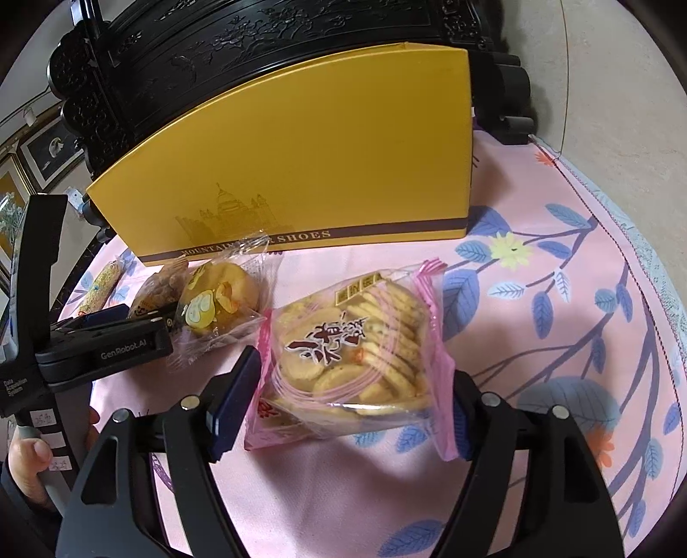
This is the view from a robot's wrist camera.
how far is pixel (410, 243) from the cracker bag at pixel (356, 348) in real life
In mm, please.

Roughly 97 millimetres in a straight line.

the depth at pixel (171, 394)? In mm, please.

Approximately 137 millimetres.

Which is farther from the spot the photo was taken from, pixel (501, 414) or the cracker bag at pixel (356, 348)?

The cracker bag at pixel (356, 348) is the farther one.

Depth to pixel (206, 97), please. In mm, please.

Maybe 345 millimetres.

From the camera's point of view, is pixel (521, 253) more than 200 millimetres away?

Nope.

